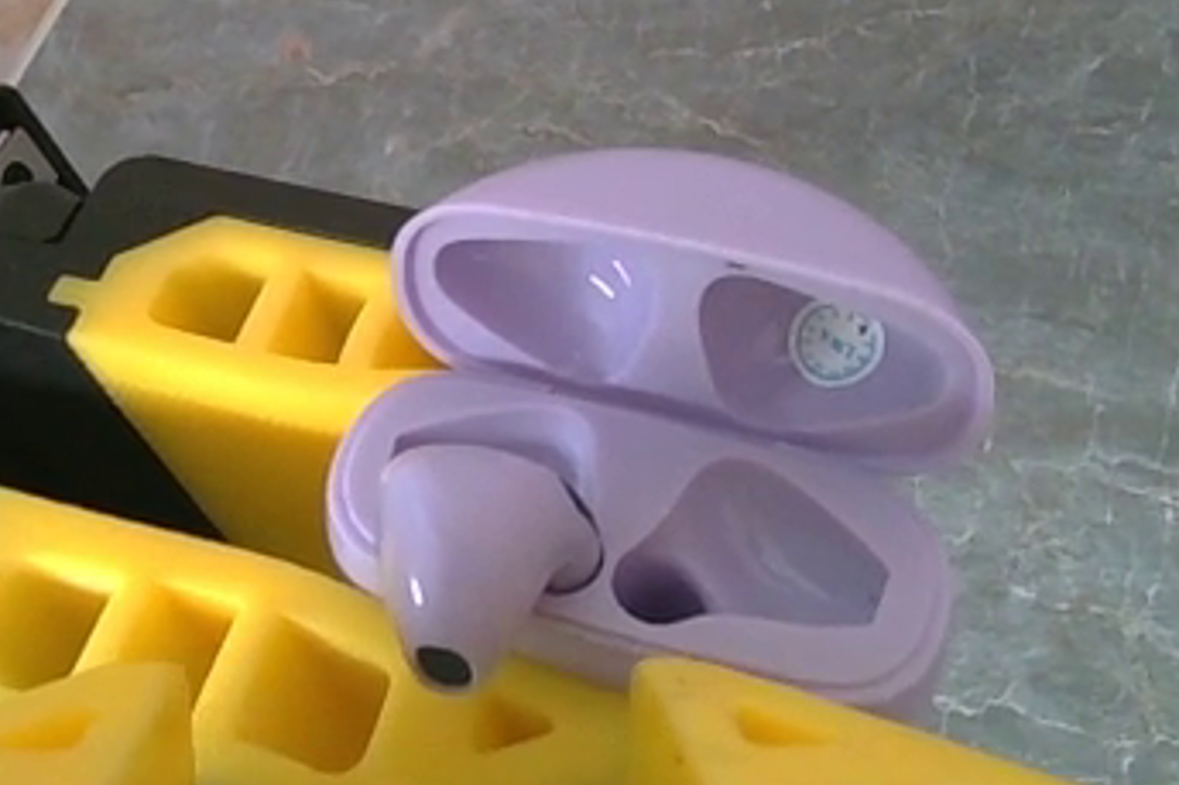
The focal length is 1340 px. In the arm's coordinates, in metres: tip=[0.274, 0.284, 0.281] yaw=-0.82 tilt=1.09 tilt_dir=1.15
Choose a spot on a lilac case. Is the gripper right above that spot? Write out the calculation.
Lilac case: pixel (855, 605)
Spot straight below the gripper: (457, 728)
Error right in the image ≈ 0.025 m
Error up in the image ≈ 0.008 m
Image right, in the arm's axes = (cos(yaw), sin(yaw)) = (cos(-0.82), sin(-0.82)) = (0.682, -0.731)
Image up, in the arm's axes = (-sin(yaw), cos(yaw)) = (0.731, 0.682)
Move = error right × image right + error up × image up = 0.025 × (0.682, -0.731) + 0.008 × (0.731, 0.682) = (0.023, -0.013) m
Target = tip + move = (0.274, 0.284) + (0.023, -0.013) = (0.297, 0.271) m
Length of the move = √(0.023² + (-0.013)²) = 0.026 m
Lined up (within 0.02 m)? 0.026 ≥ 0.02, so no
